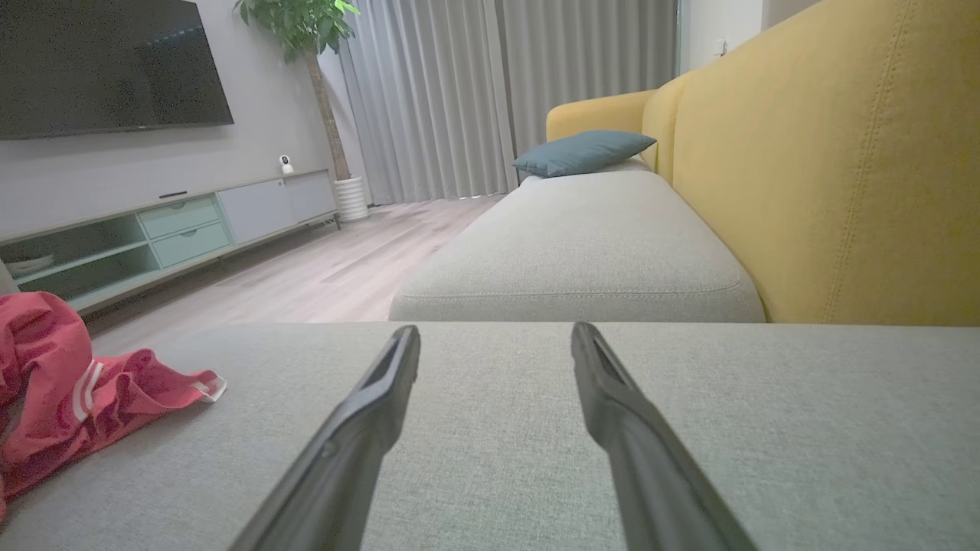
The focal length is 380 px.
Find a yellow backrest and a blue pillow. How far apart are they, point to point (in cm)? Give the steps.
Yellow backrest: pixel (824, 167), depth: about 38.1 cm
Blue pillow: pixel (590, 150), depth: about 151.3 cm
Offset in the image plane: about 48.7 cm
Depth offset = 151.3 - 38.1 = 113.2 cm
Total distance = sqrt(offset in the image plane^2 + depth offset^2) = sqrt(48.7^2 + 113.2^2) = 123.2 cm
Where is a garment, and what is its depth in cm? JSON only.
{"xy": [80, 399], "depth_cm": 27.1}
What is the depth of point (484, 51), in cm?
327.4
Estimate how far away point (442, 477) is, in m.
0.20
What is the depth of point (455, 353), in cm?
32.8
